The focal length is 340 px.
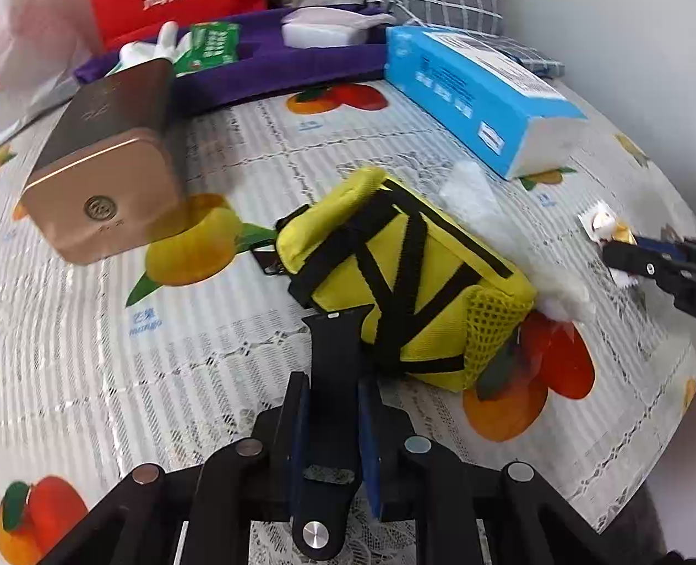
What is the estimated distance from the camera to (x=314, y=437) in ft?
0.358

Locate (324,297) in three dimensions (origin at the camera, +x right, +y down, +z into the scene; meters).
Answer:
(-0.009, 0.006, 0.135)

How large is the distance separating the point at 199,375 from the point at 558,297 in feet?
0.515

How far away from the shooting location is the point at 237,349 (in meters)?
0.132

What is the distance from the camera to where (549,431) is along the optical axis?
12.1cm

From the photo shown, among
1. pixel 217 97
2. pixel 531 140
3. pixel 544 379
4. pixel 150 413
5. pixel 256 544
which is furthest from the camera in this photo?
pixel 217 97

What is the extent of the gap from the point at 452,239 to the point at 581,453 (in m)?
0.119

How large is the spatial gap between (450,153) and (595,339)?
0.505 ft

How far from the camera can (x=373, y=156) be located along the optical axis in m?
0.208

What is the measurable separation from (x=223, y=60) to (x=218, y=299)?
0.741 ft

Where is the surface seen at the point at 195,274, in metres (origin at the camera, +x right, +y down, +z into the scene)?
(-0.072, -0.004, 0.150)

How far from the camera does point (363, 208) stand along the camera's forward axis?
14.5 cm

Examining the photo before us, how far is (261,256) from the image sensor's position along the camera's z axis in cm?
15.9

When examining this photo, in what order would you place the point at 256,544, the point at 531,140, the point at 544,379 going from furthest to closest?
the point at 531,140
the point at 544,379
the point at 256,544

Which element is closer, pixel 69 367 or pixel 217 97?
pixel 69 367

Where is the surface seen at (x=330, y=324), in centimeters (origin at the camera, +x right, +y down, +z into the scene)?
(-0.7, 1.5, 12.4)

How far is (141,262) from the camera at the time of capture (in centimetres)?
15.2

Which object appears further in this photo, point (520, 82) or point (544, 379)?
point (520, 82)

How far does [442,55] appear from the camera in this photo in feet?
0.651

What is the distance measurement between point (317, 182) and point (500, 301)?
0.403 ft

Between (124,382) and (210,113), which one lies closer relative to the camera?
(124,382)

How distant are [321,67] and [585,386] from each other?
0.288 m

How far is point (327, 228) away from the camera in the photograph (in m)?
0.139
